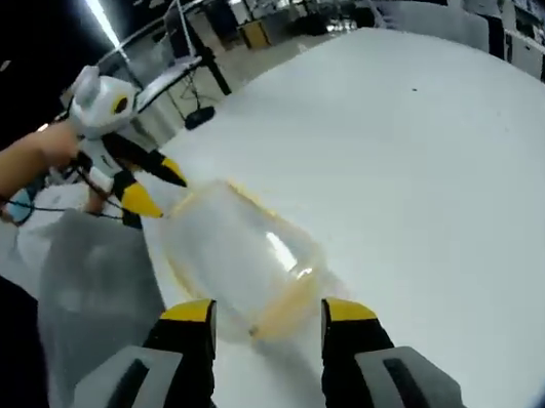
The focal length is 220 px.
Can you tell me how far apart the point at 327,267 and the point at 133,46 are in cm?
582.7

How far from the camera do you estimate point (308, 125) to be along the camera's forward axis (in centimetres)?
37.7

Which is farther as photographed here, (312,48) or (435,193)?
(312,48)

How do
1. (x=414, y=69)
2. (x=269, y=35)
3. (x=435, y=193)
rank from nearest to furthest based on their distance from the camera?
(x=435, y=193), (x=414, y=69), (x=269, y=35)

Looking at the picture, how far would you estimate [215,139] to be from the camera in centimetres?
47.4

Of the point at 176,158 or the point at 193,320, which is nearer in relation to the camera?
the point at 193,320

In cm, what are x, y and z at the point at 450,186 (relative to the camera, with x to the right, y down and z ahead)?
(22.9, -2.1, 21.0)

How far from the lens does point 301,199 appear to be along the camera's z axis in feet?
0.938

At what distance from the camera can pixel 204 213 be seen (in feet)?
1.111

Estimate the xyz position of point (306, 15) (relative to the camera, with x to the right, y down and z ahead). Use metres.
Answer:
(0.758, -3.964, 3.259)

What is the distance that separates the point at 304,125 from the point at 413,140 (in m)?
0.197

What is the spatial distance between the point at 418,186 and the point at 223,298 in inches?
11.04

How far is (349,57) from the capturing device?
0.530 metres

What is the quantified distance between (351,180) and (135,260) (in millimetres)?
375

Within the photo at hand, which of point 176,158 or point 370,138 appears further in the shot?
point 176,158

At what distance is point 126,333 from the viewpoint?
0.207m

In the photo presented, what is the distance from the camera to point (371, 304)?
182 millimetres

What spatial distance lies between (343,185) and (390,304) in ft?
0.529

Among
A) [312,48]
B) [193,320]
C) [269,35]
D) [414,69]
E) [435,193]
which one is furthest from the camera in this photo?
[269,35]

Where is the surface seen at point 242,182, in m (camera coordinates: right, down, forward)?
(-0.048, -0.034, 0.347)

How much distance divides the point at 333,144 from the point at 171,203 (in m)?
0.313

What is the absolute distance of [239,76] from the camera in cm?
295.3

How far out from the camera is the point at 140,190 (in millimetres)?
208
